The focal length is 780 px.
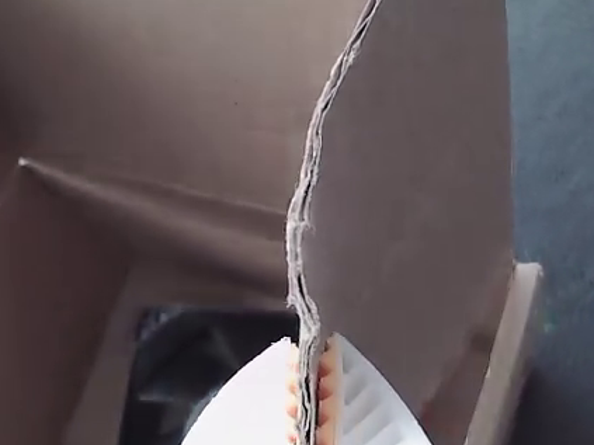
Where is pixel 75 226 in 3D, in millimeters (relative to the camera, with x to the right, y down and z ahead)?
(-89, 1, 300)

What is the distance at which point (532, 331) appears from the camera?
0.259 metres

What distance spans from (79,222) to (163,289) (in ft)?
0.148

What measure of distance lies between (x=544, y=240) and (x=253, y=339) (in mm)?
115

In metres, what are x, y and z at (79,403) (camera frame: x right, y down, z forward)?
(-0.091, 0.075, 0.304)

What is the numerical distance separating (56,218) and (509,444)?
19.0 centimetres

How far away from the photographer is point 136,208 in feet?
0.912

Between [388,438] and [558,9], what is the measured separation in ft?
0.892

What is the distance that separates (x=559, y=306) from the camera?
267mm

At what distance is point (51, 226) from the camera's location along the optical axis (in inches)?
11.44

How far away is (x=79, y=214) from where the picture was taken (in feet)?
0.978

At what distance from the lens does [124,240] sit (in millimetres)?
310

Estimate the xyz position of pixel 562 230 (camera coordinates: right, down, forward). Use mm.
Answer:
(101, 3, 280)

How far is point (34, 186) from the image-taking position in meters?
0.282

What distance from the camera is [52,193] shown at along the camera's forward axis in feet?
0.944

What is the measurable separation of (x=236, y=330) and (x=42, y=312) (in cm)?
7.9

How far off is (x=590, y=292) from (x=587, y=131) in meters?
0.071

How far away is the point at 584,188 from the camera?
0.937 feet
